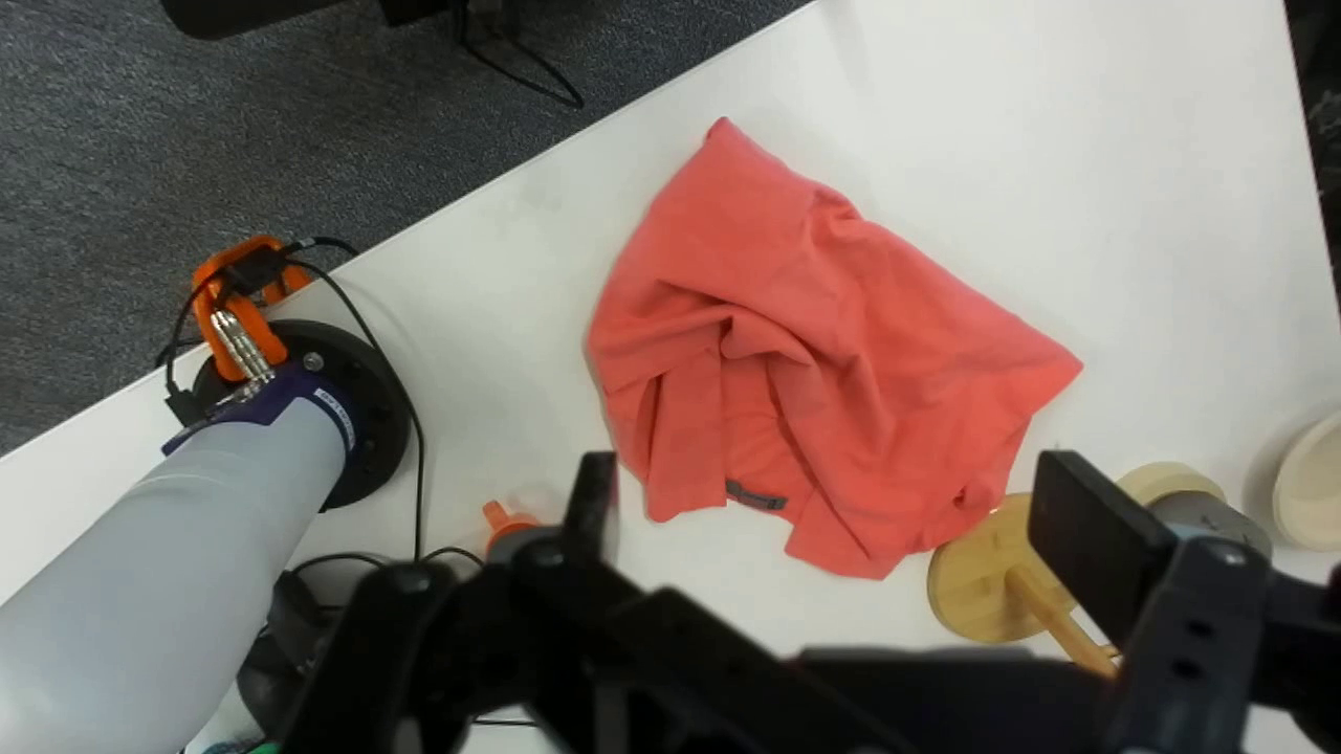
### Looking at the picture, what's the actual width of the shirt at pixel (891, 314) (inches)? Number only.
10.6

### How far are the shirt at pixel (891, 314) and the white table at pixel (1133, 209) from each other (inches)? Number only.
8.6

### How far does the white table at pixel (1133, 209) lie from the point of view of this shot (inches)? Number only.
24.7

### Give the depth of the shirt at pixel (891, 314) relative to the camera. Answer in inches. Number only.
24.1

